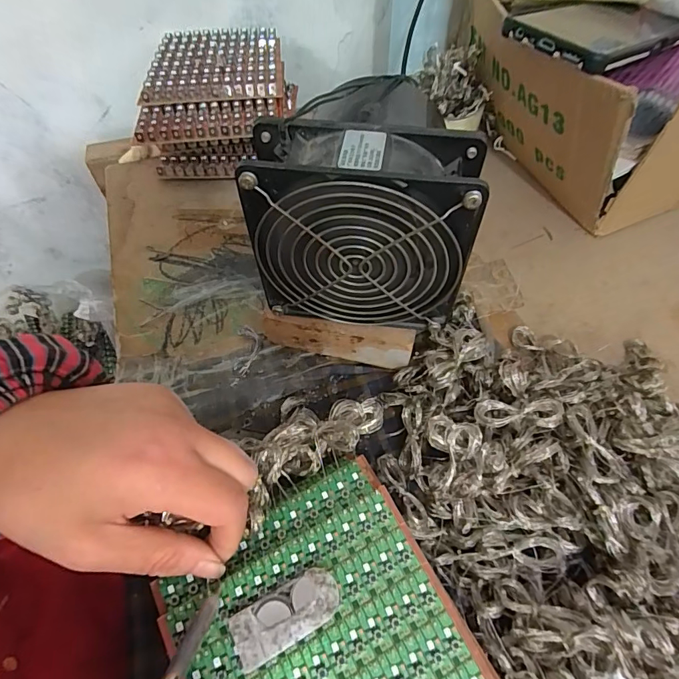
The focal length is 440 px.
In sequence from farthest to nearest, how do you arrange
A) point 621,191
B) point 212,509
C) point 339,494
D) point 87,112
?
point 87,112 > point 621,191 > point 339,494 > point 212,509

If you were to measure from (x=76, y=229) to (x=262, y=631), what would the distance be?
0.625 metres

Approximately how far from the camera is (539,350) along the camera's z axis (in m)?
0.329

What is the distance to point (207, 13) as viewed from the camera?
468mm

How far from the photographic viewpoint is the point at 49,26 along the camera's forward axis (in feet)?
1.439

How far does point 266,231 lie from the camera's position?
236 millimetres

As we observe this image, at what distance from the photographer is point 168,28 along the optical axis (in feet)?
1.535

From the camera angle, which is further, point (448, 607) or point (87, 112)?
point (87, 112)

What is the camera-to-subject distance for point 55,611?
0.263 metres

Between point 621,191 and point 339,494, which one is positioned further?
point 621,191

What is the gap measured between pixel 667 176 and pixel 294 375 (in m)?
0.344

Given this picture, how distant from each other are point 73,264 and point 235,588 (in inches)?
24.97

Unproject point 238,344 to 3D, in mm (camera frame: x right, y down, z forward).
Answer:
(-78, 4, 340)

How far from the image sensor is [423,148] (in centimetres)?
21.8

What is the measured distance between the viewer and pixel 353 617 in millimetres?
212

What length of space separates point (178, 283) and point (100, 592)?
23.1cm

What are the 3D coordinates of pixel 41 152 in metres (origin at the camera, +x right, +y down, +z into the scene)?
(-0.362, -0.227, 0.533)

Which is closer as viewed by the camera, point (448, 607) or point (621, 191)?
point (448, 607)

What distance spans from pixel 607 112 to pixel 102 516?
373 millimetres

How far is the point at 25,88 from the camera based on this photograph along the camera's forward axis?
47.4 cm

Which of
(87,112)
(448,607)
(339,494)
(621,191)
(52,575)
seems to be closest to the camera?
(448,607)

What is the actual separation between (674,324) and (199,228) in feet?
1.356

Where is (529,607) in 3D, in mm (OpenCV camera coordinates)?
(96, 136, 222)
